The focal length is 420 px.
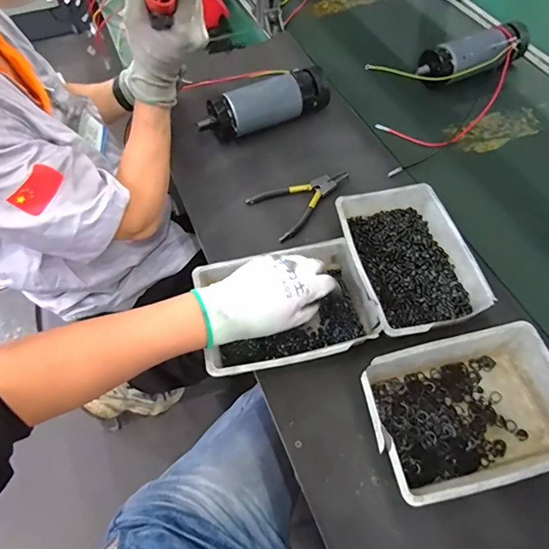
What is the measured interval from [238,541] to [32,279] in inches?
17.78

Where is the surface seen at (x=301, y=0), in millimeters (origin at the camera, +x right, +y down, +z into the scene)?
(66, -674, 1038)

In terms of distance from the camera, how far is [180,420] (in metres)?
1.22

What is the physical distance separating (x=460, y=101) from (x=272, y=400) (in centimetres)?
65.4

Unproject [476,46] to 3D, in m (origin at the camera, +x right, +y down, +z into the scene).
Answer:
(0.383, -0.432, 0.803)

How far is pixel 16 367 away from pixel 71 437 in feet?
3.00

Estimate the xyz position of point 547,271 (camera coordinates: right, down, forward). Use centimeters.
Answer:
(38.5, -0.5, 60.2)

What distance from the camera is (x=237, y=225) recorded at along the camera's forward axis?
0.64m

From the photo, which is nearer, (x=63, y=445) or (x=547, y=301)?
(x=547, y=301)

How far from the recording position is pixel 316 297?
18.12 inches

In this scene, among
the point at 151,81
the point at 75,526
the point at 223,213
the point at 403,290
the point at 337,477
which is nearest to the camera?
the point at 337,477

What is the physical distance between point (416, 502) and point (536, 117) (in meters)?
0.74

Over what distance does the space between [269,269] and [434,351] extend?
20.6 cm

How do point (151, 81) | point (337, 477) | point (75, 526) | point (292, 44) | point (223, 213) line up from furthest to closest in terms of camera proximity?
1. point (75, 526)
2. point (292, 44)
3. point (223, 213)
4. point (151, 81)
5. point (337, 477)

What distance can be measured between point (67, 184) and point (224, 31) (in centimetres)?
64.6

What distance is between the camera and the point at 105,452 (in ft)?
3.83

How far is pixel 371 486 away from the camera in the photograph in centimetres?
44.2

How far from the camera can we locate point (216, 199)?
670 mm

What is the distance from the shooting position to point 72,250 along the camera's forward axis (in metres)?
0.53

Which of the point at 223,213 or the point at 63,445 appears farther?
the point at 63,445

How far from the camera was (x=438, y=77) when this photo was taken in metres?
0.81

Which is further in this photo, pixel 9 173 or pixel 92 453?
pixel 92 453

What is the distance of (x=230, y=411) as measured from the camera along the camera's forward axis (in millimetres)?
865
